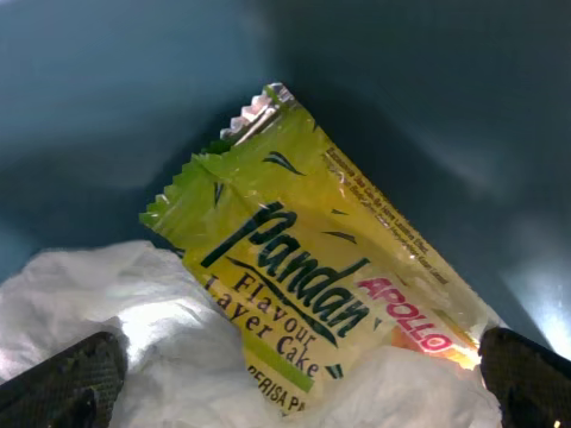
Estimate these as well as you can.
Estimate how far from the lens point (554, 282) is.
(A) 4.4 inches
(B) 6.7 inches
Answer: A
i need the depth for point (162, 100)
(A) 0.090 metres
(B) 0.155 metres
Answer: A
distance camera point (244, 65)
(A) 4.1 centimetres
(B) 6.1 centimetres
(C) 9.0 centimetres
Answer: C
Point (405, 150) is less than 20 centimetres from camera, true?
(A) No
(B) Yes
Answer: B
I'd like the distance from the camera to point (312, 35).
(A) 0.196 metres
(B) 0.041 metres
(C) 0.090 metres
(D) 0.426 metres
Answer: C
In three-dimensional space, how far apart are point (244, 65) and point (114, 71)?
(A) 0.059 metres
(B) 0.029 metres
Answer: B
